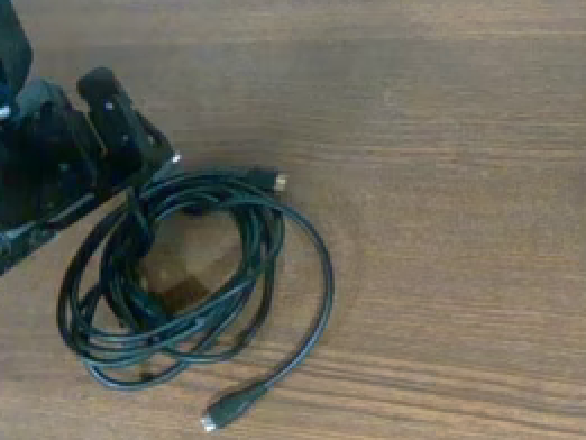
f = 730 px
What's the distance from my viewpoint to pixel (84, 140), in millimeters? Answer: Approx. 414 mm
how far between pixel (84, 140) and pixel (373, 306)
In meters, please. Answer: Approx. 0.198 m
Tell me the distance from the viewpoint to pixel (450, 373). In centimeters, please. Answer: Approx. 43.7 cm
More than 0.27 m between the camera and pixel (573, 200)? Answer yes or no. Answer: Yes
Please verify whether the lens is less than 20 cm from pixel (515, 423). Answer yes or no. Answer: No
